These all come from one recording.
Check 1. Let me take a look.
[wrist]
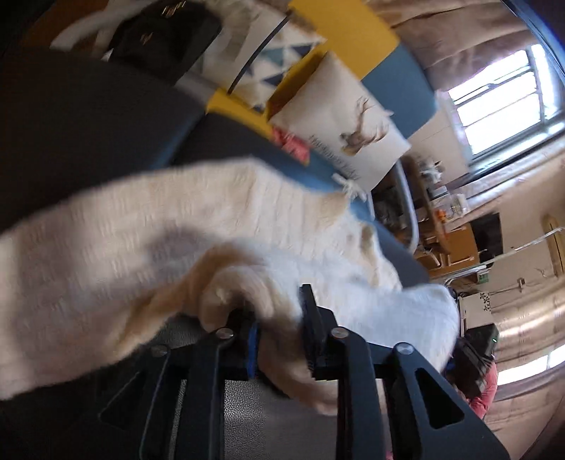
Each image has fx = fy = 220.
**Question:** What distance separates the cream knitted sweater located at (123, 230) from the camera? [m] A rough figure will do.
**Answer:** 0.13 m

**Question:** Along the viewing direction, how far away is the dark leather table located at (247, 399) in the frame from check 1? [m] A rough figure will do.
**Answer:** 0.15 m

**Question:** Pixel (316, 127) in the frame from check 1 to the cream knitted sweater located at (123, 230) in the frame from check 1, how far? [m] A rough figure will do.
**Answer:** 0.65 m

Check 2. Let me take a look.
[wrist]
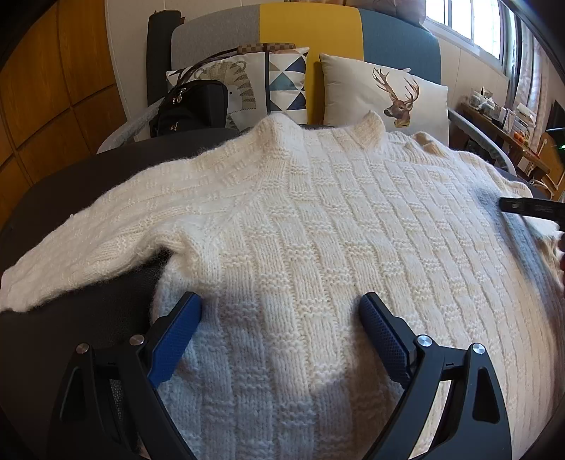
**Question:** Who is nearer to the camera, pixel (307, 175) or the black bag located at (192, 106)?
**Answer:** Pixel (307, 175)

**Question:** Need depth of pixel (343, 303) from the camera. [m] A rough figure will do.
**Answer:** 0.10 m

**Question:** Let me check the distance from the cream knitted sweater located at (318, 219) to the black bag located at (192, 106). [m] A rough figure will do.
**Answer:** 0.61 m

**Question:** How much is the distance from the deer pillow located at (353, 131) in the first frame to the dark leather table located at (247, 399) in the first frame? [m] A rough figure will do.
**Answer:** 0.75 m

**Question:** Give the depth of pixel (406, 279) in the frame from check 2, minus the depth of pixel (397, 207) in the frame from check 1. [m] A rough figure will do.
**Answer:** -1.26 m

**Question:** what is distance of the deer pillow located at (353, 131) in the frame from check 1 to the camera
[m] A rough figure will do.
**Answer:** 0.64 m

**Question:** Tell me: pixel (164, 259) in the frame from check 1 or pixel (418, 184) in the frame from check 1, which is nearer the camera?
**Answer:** Pixel (164, 259) in the frame from check 1

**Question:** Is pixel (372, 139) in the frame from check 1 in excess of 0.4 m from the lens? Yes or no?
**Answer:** Yes

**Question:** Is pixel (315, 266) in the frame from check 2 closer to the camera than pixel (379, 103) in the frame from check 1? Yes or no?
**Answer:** Yes

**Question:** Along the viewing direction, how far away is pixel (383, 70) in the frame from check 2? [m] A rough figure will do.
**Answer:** 0.51 m

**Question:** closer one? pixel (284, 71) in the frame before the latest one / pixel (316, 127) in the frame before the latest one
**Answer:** Pixel (284, 71) in the frame before the latest one

